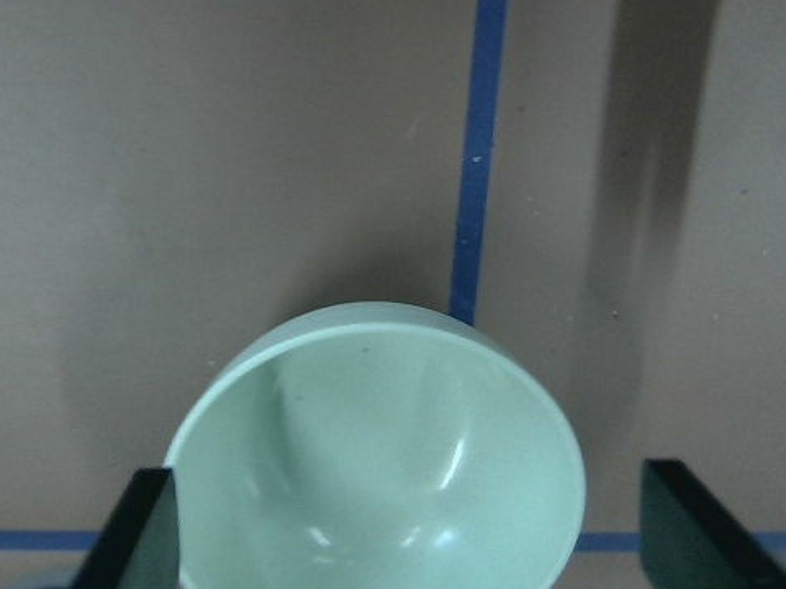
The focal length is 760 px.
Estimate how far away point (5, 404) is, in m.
0.29
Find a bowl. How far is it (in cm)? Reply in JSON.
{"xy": [374, 455], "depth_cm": 29.4}
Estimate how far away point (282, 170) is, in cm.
26.1
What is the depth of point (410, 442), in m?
0.29
